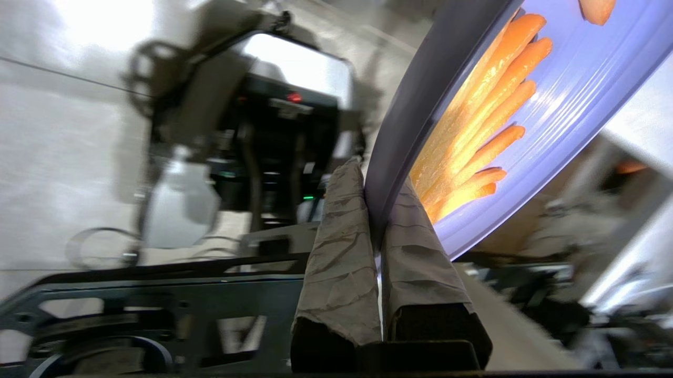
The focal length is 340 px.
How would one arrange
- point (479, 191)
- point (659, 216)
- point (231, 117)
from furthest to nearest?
point (231, 117), point (659, 216), point (479, 191)

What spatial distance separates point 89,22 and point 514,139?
37.07 inches

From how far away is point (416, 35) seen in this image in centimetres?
111.3

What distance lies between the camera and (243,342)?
0.32 metres

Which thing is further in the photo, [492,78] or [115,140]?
[115,140]

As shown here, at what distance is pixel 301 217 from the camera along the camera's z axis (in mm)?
975

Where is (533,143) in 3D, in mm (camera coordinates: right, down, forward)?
(118, -30, 202)

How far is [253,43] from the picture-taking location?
759mm

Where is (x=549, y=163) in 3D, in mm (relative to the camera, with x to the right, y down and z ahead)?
(134, -19, 212)

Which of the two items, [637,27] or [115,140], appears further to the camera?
[115,140]

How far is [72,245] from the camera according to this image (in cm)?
100.5

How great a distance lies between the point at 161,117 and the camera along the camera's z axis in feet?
2.51

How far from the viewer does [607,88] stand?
0.612 feet

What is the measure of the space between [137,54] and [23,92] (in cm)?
25.8

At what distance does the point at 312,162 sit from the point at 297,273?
667 millimetres

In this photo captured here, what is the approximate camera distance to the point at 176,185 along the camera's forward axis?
80.0 centimetres

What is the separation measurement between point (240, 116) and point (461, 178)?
2.434 ft

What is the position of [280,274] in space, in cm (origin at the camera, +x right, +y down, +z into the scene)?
(-5.1, 7.7, 32.4)

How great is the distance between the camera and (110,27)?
78.8 cm

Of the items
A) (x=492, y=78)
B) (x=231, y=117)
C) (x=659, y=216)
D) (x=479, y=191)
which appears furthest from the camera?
(x=231, y=117)

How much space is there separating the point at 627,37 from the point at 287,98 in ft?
2.45

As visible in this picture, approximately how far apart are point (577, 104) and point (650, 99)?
376 mm

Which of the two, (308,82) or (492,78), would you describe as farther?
(308,82)
